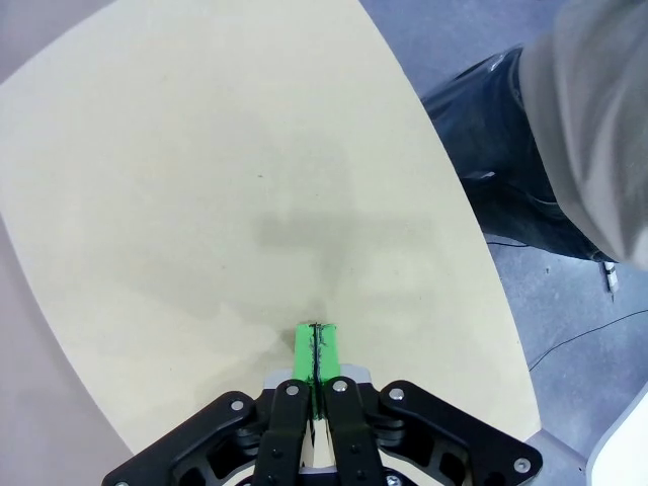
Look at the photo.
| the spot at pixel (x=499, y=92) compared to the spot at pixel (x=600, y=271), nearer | spot at pixel (x=499, y=92) |
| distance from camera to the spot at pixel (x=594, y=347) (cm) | 138 |
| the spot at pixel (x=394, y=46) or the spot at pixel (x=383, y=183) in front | spot at pixel (x=383, y=183) |
